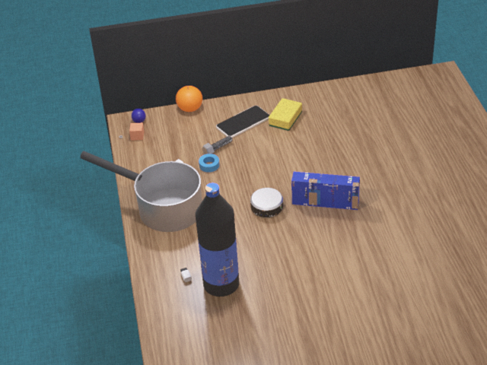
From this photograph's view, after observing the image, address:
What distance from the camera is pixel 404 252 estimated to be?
2397mm

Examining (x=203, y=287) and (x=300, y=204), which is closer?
(x=203, y=287)

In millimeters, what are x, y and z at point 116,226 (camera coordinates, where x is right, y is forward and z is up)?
(-476, 3641, -166)

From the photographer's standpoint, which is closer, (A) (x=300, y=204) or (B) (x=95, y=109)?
(A) (x=300, y=204)

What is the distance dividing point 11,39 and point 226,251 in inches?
108.80

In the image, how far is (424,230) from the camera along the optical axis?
8.040ft

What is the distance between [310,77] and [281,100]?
0.376m

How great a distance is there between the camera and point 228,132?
277.0 centimetres

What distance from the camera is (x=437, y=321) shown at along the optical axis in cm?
223.2

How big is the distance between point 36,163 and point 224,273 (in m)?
1.871

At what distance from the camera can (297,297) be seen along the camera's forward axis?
2.305m

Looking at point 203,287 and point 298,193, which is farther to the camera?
point 298,193

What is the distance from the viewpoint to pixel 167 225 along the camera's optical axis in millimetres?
2476

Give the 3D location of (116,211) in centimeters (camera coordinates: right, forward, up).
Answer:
(-48.2, 370.6, -10.9)

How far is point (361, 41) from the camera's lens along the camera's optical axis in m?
3.118

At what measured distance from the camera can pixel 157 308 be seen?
2.302 meters

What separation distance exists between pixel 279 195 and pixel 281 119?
1.042 feet
